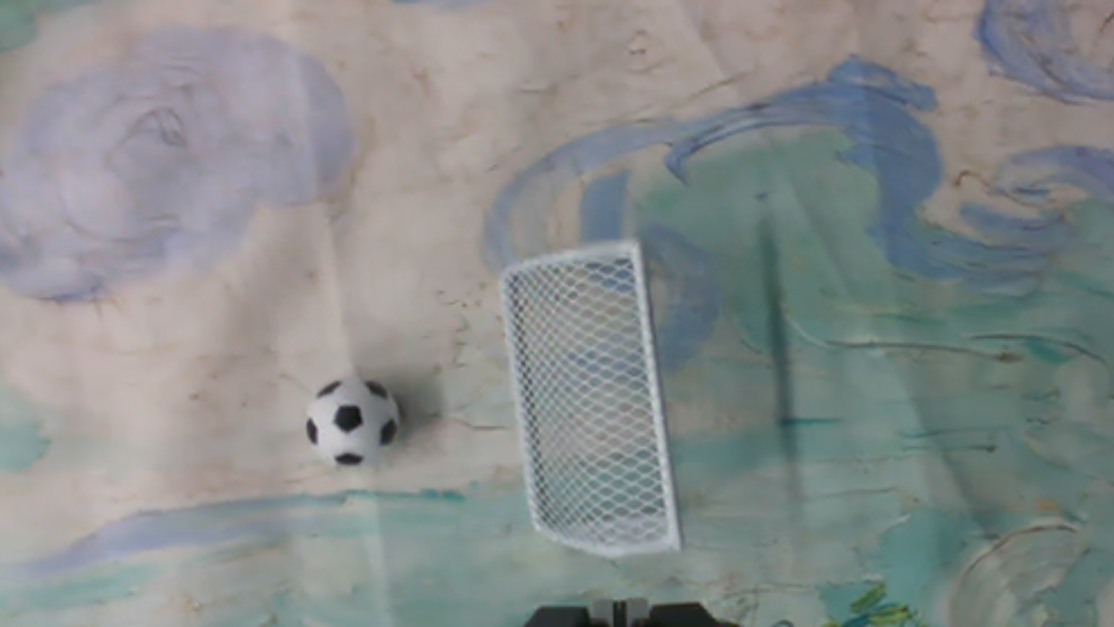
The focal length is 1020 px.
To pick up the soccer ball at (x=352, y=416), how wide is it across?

A gripper closing on the soccer ball at (x=352, y=416) needs an opening of about 3.3 centimetres.

